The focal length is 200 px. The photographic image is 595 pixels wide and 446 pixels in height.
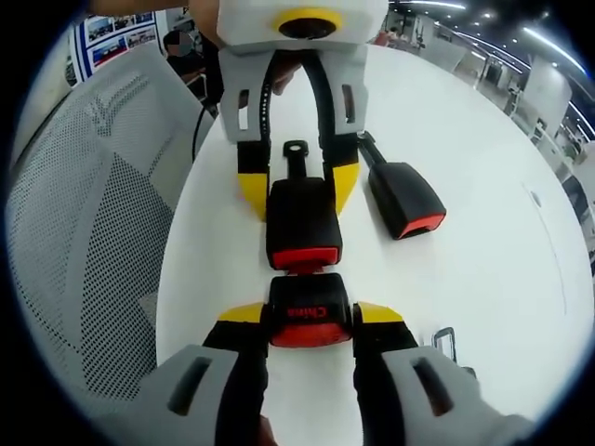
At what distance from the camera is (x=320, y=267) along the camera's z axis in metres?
0.13

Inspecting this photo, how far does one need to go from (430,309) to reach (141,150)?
37.9 cm

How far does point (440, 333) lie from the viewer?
11.1cm

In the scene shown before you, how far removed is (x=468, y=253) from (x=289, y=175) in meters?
0.21

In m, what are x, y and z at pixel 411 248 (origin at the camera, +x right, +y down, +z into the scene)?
(0.097, 0.023, 0.157)

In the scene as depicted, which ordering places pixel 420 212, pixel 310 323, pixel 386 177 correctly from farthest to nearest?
1. pixel 386 177
2. pixel 420 212
3. pixel 310 323

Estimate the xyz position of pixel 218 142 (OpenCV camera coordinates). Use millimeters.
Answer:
(-119, -114, 246)

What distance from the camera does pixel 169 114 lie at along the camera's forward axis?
8.62 inches

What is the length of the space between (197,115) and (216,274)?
267 mm

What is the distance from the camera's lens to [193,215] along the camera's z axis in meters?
0.18

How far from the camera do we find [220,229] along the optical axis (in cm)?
17.0

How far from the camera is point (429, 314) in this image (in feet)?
0.41

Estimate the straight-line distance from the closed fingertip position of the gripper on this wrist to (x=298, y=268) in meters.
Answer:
0.03

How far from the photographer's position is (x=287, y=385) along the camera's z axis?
0.10 meters

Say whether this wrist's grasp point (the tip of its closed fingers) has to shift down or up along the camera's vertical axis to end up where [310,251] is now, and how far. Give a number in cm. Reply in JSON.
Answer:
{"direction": "up", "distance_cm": 4.3}

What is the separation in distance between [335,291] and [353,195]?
105mm

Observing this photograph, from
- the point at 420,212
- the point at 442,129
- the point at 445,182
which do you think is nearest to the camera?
the point at 420,212

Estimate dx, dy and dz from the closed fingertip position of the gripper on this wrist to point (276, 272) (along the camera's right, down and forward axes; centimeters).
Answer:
(-2.4, -2.3, 2.3)

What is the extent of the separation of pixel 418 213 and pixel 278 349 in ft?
0.48

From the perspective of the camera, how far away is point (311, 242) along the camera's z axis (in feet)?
0.42

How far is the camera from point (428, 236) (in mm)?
162

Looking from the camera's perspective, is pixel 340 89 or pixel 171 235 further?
pixel 171 235

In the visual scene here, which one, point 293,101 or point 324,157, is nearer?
point 324,157

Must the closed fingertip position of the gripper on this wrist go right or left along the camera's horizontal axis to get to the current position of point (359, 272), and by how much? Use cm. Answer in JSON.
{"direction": "right", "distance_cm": 4.0}

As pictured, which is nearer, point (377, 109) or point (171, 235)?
point (171, 235)

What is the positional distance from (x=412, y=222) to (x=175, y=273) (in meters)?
0.20

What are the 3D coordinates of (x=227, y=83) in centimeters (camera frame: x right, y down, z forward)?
(-4.6, -8.4, 9.1)
